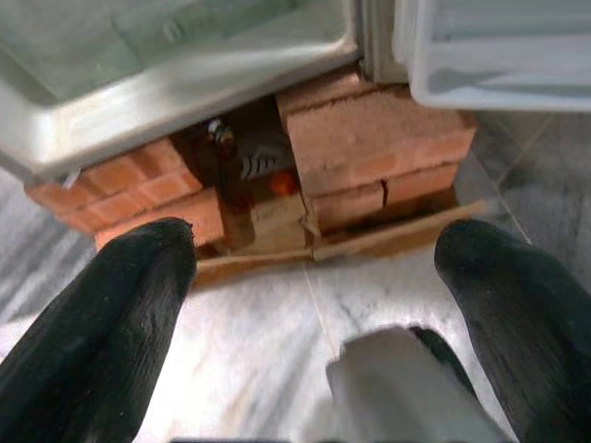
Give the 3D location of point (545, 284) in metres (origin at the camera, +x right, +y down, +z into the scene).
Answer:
(0.042, 0.011, 0.066)

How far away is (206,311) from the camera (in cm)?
59.3

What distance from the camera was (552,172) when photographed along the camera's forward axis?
59.3 centimetres

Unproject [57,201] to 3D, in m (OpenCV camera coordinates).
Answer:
(-0.314, -0.026, 0.523)

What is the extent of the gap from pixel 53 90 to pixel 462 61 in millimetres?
445

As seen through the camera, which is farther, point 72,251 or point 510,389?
point 72,251

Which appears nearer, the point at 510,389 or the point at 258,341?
the point at 510,389

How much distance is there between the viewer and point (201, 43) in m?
0.474

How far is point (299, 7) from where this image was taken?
46.9 cm

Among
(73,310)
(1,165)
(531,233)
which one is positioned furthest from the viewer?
(531,233)

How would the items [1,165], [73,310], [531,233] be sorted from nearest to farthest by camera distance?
[73,310], [1,165], [531,233]

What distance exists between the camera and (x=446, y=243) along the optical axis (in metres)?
0.099

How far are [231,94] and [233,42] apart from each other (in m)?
0.072

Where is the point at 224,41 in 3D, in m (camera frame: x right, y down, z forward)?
(-0.085, -0.215, 0.472)

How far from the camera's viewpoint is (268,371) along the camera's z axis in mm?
544

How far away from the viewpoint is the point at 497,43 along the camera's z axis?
27.8 centimetres

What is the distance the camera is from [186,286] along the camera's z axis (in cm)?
9.7

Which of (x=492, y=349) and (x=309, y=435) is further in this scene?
(x=309, y=435)

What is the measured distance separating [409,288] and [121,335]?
53.4 cm

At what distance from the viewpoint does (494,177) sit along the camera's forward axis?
605mm

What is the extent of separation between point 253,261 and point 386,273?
193 millimetres

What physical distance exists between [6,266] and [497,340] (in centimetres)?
83.1

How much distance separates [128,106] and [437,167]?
0.374 metres
